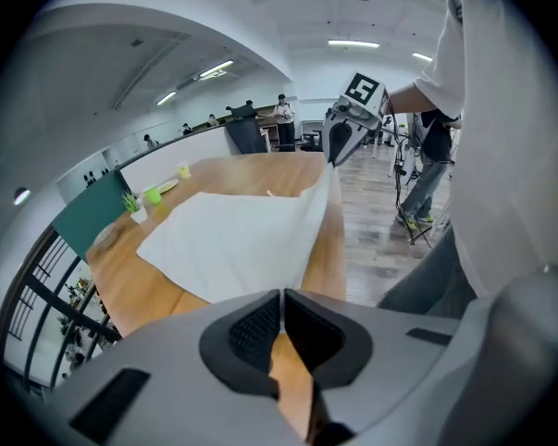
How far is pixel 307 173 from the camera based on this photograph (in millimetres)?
519

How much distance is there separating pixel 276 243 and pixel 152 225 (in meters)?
0.44

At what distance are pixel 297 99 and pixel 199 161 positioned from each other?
4.56m

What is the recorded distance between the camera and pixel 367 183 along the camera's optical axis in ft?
6.08

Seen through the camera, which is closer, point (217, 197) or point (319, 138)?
point (217, 197)

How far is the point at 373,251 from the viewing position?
40.92 inches

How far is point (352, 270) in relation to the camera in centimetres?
95.5

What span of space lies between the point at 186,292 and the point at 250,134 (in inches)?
66.02

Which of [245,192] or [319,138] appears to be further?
[319,138]

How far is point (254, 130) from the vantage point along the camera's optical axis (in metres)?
1.47

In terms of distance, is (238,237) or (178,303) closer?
(178,303)

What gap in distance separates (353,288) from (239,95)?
600.7 cm

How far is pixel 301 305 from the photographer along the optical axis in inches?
3.31

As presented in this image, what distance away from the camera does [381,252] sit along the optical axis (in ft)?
3.33

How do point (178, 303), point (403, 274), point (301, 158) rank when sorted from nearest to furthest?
point (178, 303) < point (301, 158) < point (403, 274)

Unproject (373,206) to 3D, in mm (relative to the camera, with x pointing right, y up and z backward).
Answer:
(1117, 192, -1455)

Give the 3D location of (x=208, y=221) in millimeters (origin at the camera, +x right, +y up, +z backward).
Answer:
(-188, 4, -350)

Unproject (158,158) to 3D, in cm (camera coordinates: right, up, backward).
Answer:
(-75.5, 40.2, -66.6)

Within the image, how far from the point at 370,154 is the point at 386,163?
0.67 m

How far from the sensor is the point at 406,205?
112.2cm

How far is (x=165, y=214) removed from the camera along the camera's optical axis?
42.2cm

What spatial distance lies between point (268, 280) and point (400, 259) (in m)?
1.26

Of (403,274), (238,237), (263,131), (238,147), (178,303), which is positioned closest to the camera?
(178,303)
